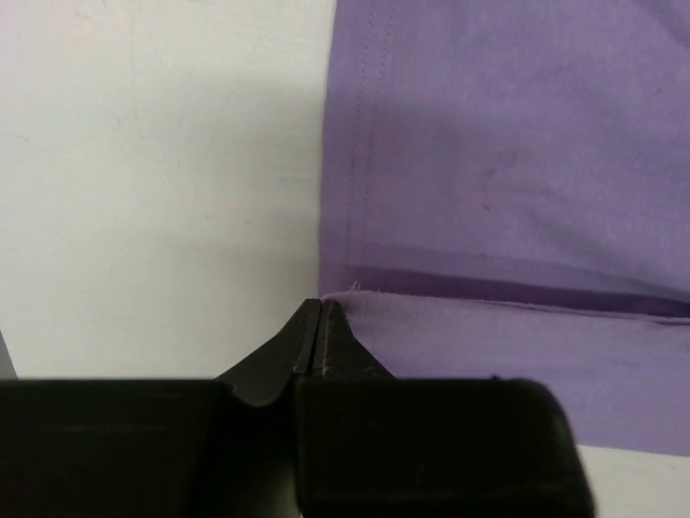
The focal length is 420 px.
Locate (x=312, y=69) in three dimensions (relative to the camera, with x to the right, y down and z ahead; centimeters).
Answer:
(-0.9, -7.0, 15.3)

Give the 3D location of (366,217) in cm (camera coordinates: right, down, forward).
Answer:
(1.2, -1.9, 17.6)

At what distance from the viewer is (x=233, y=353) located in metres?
0.22

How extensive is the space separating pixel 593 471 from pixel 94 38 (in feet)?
1.04

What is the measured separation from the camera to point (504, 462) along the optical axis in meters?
0.03

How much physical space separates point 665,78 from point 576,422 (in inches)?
6.39

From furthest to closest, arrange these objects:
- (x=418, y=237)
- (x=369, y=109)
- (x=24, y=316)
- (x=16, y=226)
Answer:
1. (x=24, y=316)
2. (x=16, y=226)
3. (x=418, y=237)
4. (x=369, y=109)

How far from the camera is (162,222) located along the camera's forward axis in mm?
192

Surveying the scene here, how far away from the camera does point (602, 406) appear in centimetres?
20.7

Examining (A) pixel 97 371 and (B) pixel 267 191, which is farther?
(A) pixel 97 371

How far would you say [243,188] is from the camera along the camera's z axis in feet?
0.59

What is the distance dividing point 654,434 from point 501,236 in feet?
0.47

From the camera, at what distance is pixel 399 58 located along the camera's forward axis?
0.15 m

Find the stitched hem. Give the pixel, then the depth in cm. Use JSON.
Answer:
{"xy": [347, 151], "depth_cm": 16.5}

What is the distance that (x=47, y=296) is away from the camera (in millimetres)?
221

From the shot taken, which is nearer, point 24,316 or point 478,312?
point 478,312

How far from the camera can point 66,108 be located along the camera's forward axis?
0.563ft

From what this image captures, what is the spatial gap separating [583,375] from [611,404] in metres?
0.03
